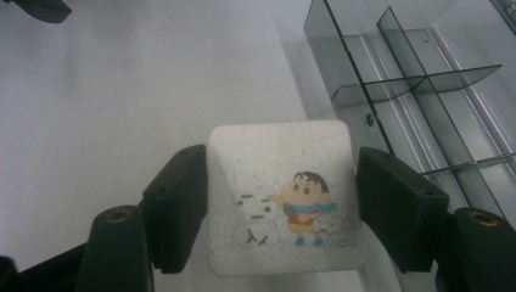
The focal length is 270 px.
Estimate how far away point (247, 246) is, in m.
0.083
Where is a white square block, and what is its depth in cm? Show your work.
Pixel: (285, 223)
Endpoints: (280, 124), (288, 271)
Size in pixels = sqrt((288 - 280)^2 + (271 - 124)^2) = 147 px
Actual size ≈ 4.8 cm
Distance from the camera = focal length * actual size / size in pixels = 270 * 4.8 / 147 = 8.8 cm
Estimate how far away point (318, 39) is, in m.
0.165
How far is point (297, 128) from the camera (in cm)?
9.3
